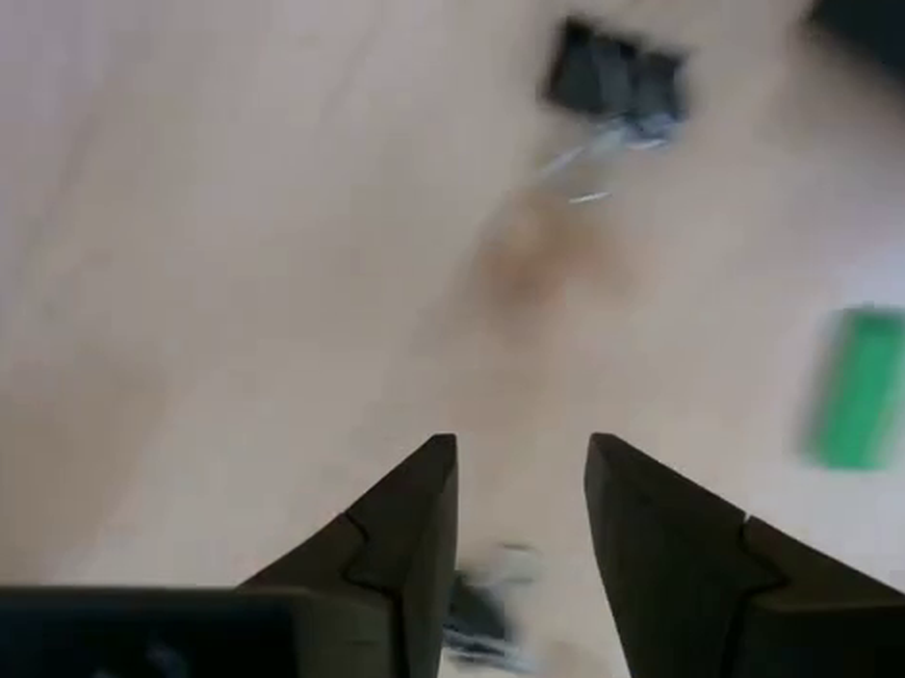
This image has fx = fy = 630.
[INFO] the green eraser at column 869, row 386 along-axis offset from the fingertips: 8.2 cm
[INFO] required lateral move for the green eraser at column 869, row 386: right
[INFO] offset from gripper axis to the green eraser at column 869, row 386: 12.1 cm right; 2.0 cm down
